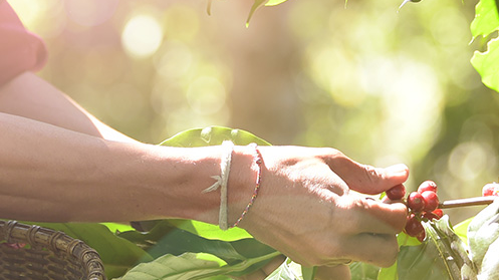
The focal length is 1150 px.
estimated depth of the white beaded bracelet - 82.5 cm
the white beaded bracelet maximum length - 6.3 cm
